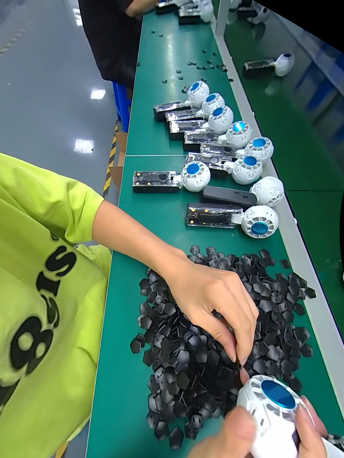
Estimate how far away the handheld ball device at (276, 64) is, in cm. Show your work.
Edge pixels: (244, 71), (294, 59)
Actual size ≈ 18.7 cm
Size in pixels = √((294 - 244)² + (71 - 59)²) = 51 px
Focal length ≈ 170 px
Distance from the camera = focal length · actual size / size in pixels = 170 · 18.7 / 51 = 62.3 cm
